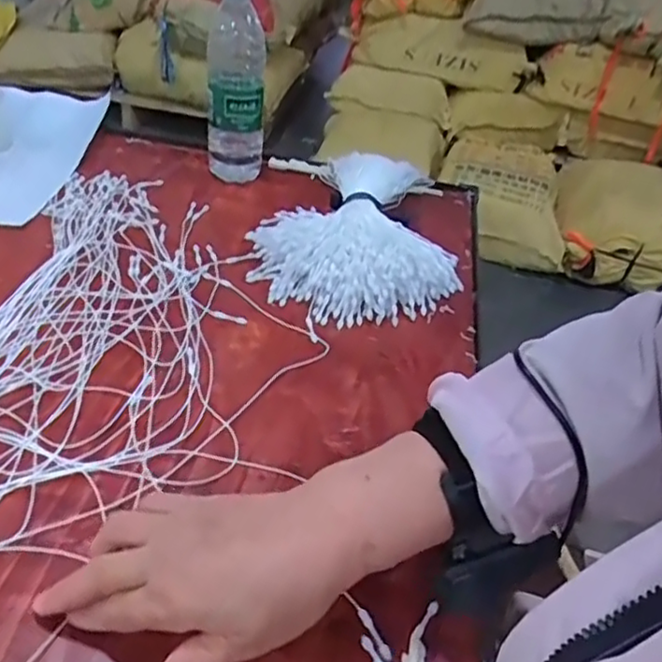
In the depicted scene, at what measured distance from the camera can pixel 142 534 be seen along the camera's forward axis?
0.352 meters

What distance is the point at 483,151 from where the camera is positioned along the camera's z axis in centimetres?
248.5

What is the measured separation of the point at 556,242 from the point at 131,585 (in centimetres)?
179.0

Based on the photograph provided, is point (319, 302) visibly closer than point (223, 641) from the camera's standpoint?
No

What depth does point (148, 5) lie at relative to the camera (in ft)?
8.333

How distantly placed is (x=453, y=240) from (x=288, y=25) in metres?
2.234

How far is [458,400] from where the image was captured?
0.352m

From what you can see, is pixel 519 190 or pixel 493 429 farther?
pixel 519 190

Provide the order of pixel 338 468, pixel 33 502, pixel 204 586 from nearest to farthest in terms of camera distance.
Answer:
1. pixel 204 586
2. pixel 338 468
3. pixel 33 502

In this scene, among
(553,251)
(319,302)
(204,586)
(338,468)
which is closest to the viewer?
(204,586)

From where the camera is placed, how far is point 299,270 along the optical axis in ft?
2.010

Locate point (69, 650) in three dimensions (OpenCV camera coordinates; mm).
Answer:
(-140, 171, 349)

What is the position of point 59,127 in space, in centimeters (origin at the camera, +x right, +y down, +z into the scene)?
(-33.9, -25.4, 81.6)

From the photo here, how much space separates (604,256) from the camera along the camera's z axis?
6.185 ft

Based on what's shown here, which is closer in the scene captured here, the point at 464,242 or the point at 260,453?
the point at 260,453

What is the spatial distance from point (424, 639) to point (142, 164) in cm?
63.5

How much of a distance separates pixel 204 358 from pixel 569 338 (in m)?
0.291

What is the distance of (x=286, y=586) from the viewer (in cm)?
31.9

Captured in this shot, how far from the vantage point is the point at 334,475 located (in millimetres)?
350

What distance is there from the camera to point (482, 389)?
0.350 meters

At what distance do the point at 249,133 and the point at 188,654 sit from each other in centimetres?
60.2

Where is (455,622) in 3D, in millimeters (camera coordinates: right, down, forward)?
(72, 168, 376)

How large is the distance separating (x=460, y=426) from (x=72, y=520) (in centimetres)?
24.8
